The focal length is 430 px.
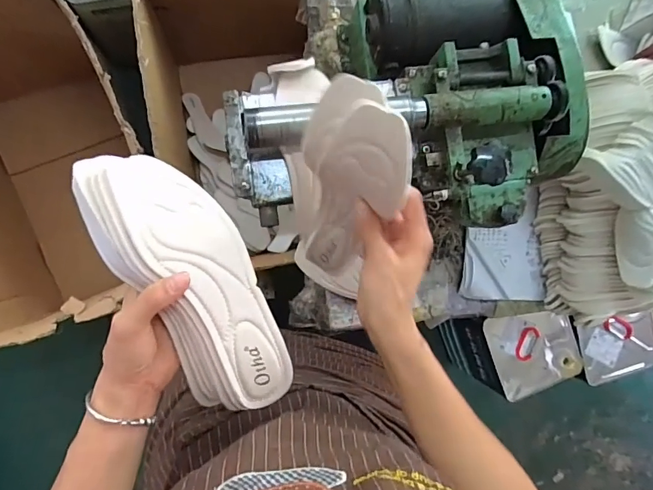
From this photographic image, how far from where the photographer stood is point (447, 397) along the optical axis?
34.8 centimetres

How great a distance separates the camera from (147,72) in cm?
81.1

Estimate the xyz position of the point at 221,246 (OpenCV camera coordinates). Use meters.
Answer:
(-0.082, 0.001, 0.330)

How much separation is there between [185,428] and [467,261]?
48.1cm

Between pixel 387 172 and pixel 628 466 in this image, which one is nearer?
pixel 387 172

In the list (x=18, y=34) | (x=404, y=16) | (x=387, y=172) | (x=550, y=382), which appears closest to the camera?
(x=387, y=172)

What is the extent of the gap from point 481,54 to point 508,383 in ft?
2.979

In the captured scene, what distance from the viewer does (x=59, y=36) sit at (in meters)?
1.051

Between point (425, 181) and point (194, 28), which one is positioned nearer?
point (425, 181)

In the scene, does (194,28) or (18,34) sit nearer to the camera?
(18,34)

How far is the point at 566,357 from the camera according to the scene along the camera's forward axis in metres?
1.131

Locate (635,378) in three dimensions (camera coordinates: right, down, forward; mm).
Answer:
(1125, 488, 1561)

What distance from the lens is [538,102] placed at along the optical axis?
1.437 feet

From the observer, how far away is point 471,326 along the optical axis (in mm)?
1146

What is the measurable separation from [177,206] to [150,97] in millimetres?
596

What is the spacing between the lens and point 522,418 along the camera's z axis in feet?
4.782

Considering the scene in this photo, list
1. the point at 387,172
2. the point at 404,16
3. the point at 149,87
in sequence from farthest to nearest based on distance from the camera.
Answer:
the point at 149,87 > the point at 404,16 > the point at 387,172

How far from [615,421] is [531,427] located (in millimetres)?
347

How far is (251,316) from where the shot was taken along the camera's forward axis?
13.13 inches

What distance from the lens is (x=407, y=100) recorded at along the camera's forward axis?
1.373 ft

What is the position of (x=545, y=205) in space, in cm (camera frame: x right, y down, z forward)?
(35.7, -6.4, 69.9)

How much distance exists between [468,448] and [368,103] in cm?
27.7

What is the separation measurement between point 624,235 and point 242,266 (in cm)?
55.4
